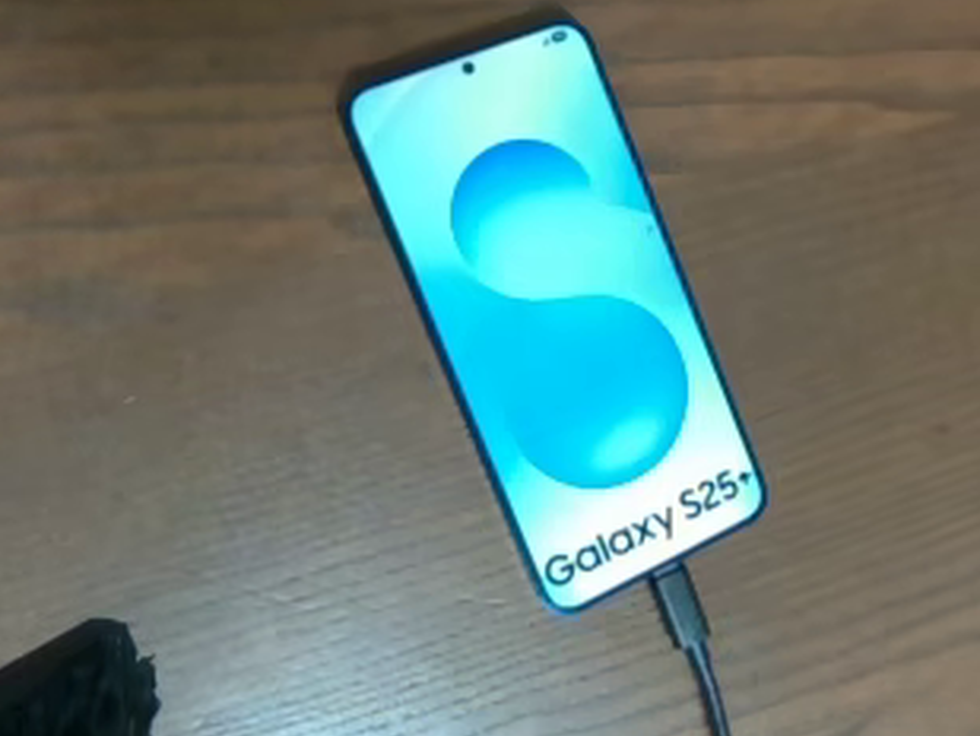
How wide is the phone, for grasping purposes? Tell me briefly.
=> The phone is roughly 2.9 in across.
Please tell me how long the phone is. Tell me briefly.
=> At full length, the phone measures close to 6.3 in.
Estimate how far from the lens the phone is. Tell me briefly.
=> The phone lies at roughly 11.3 in from the camera.
